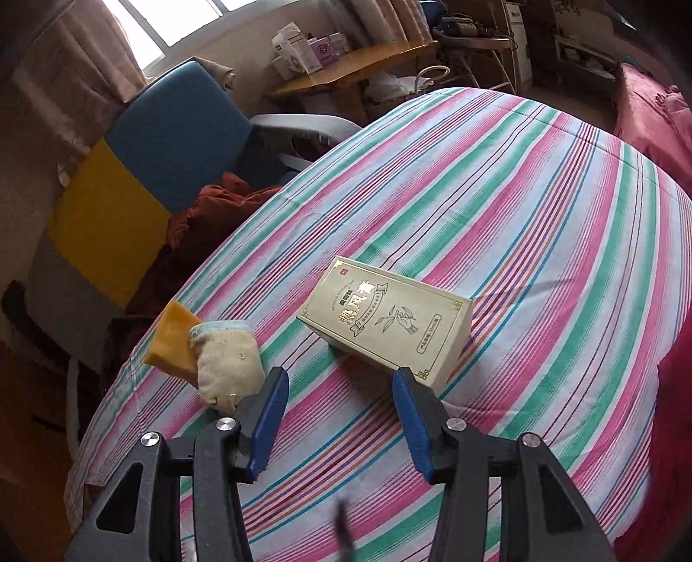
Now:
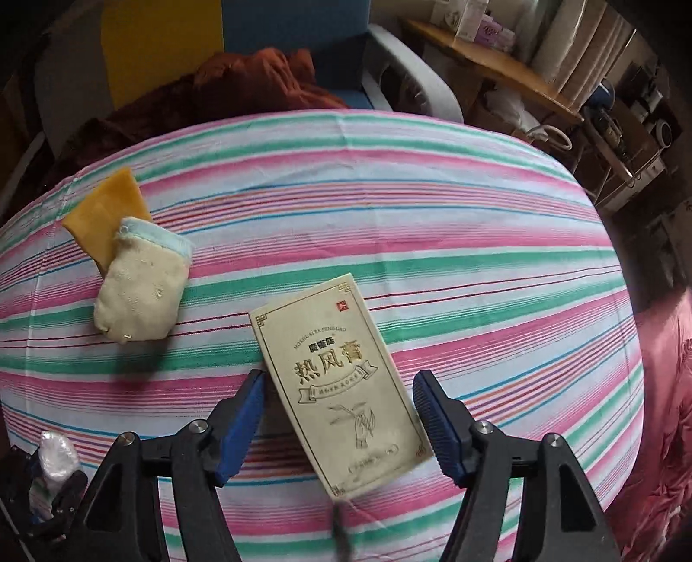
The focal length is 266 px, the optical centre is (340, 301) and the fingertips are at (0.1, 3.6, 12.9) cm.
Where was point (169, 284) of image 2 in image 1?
[245, 348]
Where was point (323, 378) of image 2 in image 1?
[360, 312]
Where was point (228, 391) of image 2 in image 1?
[326, 393]
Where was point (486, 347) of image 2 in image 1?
[478, 234]
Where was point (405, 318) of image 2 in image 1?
[409, 261]
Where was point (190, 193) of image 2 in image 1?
[225, 303]
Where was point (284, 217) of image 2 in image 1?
[294, 270]
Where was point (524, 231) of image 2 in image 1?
[449, 151]
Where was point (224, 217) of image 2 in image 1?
[257, 298]
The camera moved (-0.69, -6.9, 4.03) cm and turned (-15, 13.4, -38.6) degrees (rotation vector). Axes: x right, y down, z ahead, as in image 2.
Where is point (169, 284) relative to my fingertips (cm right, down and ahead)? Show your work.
In image 1: (245, 348)
Lens distortion: significant, but it mostly cancels in the depth
Without the rotation = (245, 348) rotated by (15, -13.4, 38.6) degrees = (183, 182)
Disparity in y = 182 - 284 = -102 px
Pixels from centre = 182 - 301 = -119 px
Depth = (focal length * move down - pixels from centre * move ahead) / disparity = (266 * (-6.9) - (-119) * 4.03) / (-102) = (-1835.4 - (-479.57)) / (-102) = -1355.83 / (-102) = 13.3 cm
Right of the camera ~ -10.0 cm
Down from the camera ~ -1.0 cm
Offset = (right, down, depth) - fingertips = (-10.0, -1.0, 13.3) - (0.1, 3.6, 12.9) = (-10.1, -4.6, 0.4) cm
If I closed now, would that point be between the fingertips? no
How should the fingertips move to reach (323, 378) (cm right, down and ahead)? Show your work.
In image 1: (360, 312)
Lens distortion: small
Without the rotation = (360, 312) rotated by (15, -13.4, 38.6) degrees = (313, 236)
Disparity in y = 236 - 378 = -142 px
Pixels from centre = 236 - 301 = -65 px
Depth = (focal length * move down - pixels from centre * move ahead) / disparity = (266 * (-6.9) - (-65) * 4.03) / (-142) = (-1835.4 - (-261.95)) / (-142) = -1573.45 / (-142) = 11.1 cm
Right of the camera = (x - centre x) * depth / focal length = (323 - 340) * 11.1 / 266 = -0.7 cm
Down from the camera = (y - centre y) * depth / focal length = (378 - 301) * 11.1 / 266 = 3.2 cm
Offset = (right, down, depth) - fingertips = (-0.7, 3.2, 11.1) - (0.1, 3.6, 12.9) = (-0.8, -0.4, -1.8) cm
If I closed now, would that point be between the fingertips? yes
